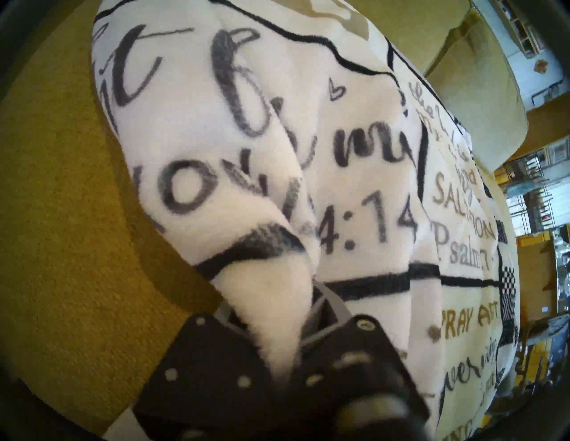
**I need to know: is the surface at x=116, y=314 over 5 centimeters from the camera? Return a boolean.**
true

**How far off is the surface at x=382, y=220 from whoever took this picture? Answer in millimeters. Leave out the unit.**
123

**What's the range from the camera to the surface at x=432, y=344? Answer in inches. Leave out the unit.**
4.9

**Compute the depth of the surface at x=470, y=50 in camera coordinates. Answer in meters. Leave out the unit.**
0.363

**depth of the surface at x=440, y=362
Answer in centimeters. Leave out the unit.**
12.1

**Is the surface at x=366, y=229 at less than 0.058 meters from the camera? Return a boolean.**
false

